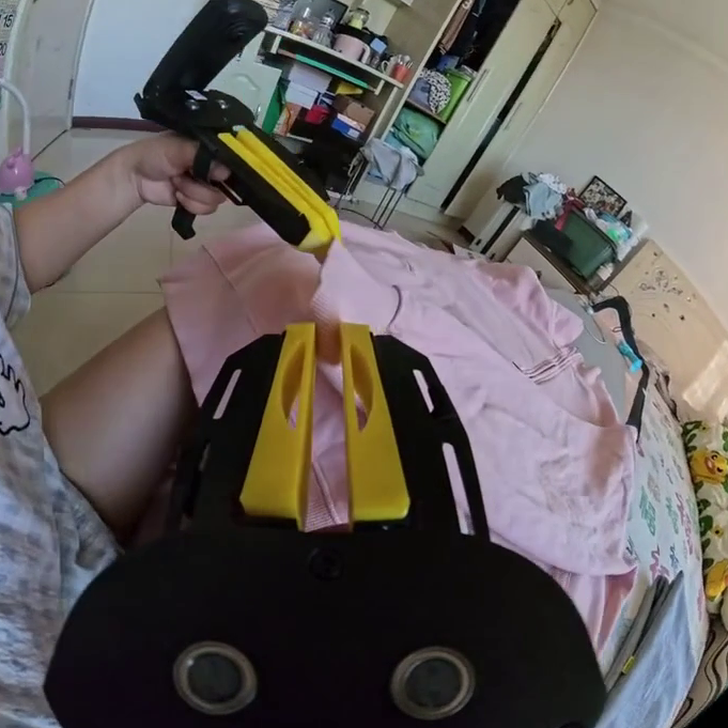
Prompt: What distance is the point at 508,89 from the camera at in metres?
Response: 1.61 m.

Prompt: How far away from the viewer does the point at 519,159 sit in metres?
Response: 2.13 m.

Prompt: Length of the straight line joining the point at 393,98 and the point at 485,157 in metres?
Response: 1.00 m.

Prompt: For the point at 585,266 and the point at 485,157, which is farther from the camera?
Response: The point at 485,157.

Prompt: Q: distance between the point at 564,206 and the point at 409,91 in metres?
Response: 1.29 m.

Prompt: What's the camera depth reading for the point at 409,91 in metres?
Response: 1.46 m.

